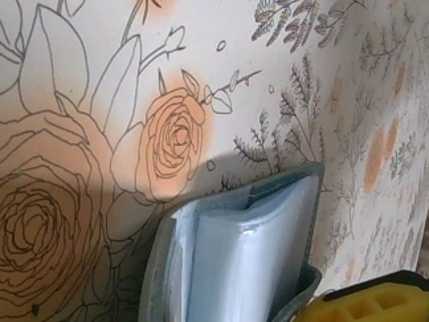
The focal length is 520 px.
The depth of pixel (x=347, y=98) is 9.2 inches.
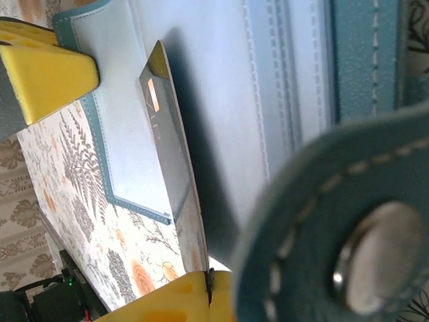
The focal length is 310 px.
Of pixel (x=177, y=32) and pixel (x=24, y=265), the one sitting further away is pixel (x=24, y=265).
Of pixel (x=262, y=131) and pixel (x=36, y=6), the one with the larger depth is pixel (x=36, y=6).
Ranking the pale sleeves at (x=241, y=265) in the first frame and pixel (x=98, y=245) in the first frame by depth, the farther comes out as the pale sleeves at (x=241, y=265) in the first frame.
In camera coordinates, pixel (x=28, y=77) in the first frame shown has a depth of 3.0 inches.
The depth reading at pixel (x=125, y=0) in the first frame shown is 3.6 inches.
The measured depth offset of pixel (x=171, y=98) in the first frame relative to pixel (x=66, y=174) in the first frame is 1.0 inches.
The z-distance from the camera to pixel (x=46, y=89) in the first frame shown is 3.1 inches.
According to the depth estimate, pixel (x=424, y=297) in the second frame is 2.7 inches from the camera.
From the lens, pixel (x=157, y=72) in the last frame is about 4.0 inches away.
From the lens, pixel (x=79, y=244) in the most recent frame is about 15.3 inches away.
